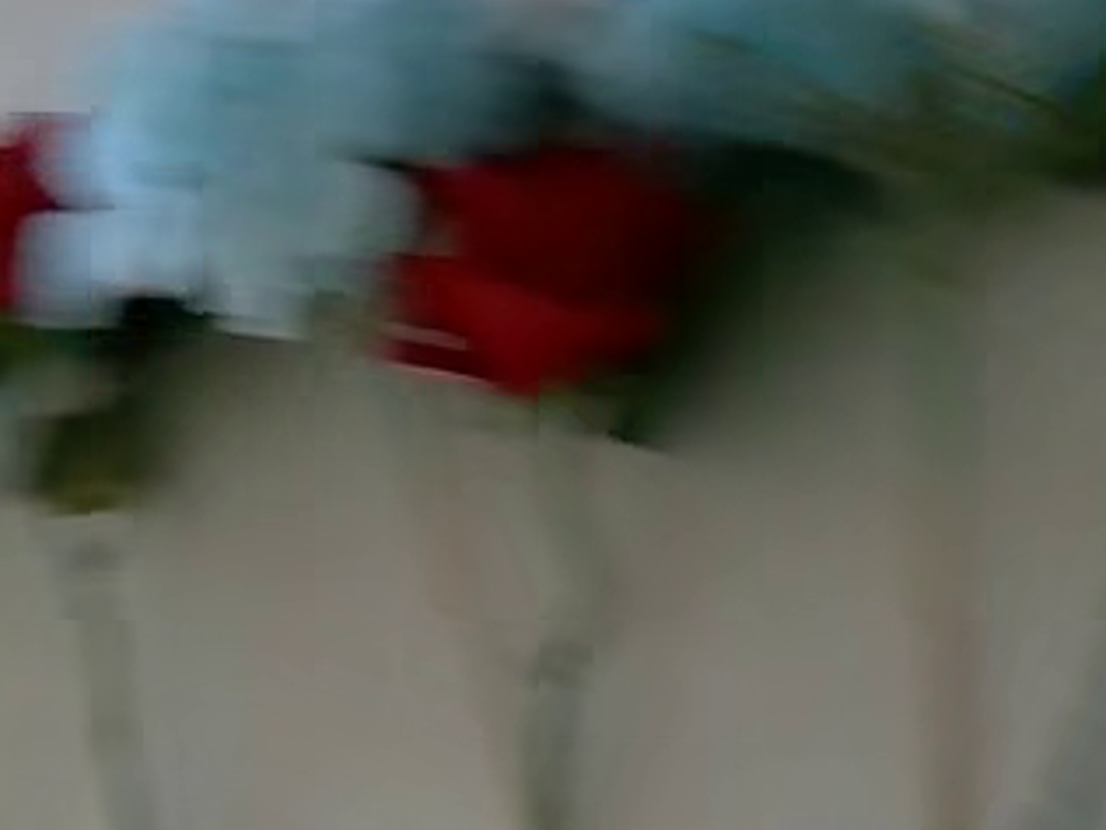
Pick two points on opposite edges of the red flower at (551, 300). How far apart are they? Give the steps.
True size ≈ 5.9 cm
Edges: (551, 148), (551, 386)
Size in the image = 386 - 148 = 238 px
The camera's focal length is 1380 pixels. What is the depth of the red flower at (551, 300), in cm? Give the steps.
Distance from the camera = focal length * true size / size in the image = 1380 * 5.9 / 238 = 34.2 cm
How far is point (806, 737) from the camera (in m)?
0.366
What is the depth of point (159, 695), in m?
0.490
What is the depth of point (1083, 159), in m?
0.326
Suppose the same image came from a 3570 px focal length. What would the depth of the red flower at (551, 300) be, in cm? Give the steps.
Distance from the camera = focal length * true size / size in the image = 3570 * 5.9 / 238 = 88.5 cm
